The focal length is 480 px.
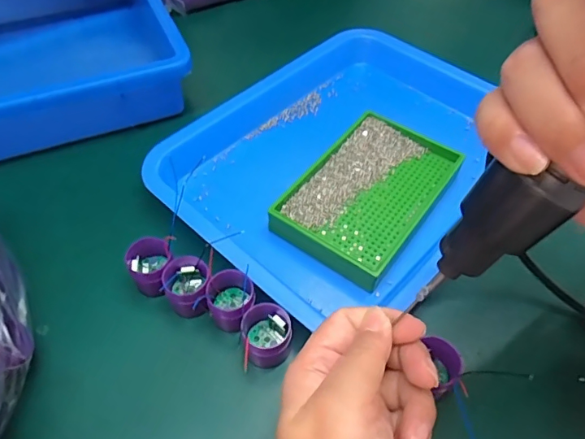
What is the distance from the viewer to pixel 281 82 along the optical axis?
43.7 cm

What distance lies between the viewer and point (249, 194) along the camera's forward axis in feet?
1.240

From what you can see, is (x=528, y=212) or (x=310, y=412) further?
(x=310, y=412)

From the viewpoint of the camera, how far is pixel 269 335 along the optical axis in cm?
29.7

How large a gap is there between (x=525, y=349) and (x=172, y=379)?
22.4 centimetres

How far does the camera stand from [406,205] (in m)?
0.352

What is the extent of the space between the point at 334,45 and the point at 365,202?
0.197 m

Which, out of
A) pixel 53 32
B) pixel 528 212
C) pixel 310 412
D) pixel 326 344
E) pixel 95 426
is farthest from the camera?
pixel 53 32

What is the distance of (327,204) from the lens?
0.350 m

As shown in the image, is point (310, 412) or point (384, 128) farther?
point (384, 128)

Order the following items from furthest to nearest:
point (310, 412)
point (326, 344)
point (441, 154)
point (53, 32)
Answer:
point (53, 32) > point (441, 154) > point (326, 344) > point (310, 412)

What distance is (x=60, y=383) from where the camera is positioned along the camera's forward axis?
293 millimetres

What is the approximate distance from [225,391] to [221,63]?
1.305ft

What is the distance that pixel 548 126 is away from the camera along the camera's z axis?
14.3cm

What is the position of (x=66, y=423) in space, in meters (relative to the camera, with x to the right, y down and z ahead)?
(-0.133, 0.120, 0.281)

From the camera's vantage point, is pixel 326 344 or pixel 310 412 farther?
pixel 326 344

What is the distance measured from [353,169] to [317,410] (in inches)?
8.60

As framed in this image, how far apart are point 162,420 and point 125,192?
0.189m

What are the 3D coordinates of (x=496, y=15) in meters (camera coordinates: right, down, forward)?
(0.265, -0.266, 0.619)

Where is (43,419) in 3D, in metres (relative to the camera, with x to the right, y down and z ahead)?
(-0.147, 0.118, 0.282)

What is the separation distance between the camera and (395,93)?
45.9 centimetres

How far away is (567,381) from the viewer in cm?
29.5

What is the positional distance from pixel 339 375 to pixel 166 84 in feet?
0.960
